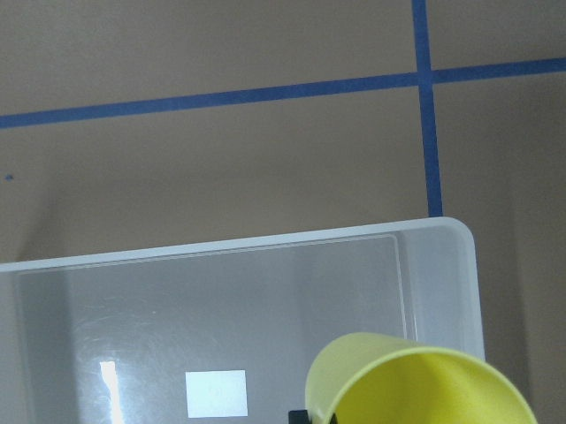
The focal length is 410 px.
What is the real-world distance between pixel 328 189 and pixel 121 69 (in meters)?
0.19

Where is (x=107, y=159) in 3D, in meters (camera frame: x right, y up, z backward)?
(-0.143, 0.045, -0.333)

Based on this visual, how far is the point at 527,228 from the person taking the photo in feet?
1.01

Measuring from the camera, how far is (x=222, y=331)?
325 mm

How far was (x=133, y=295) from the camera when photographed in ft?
1.08

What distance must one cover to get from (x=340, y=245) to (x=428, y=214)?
0.07 m

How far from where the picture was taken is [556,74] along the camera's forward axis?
1.001ft

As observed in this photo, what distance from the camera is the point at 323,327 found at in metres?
0.32

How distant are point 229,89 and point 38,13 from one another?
0.17 meters

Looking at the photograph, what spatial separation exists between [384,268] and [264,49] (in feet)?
0.64

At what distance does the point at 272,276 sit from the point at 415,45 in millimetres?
209

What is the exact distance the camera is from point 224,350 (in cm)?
32.4

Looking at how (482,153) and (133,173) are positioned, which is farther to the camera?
(133,173)

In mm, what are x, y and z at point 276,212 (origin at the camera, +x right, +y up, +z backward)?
(-6, 2, -322)

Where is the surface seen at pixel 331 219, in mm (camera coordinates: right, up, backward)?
(37, -4, -319)

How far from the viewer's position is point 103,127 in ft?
1.09

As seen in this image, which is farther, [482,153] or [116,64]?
[116,64]

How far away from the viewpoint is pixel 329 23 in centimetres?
31.9

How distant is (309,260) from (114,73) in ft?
0.71

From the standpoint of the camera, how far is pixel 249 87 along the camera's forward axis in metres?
0.32
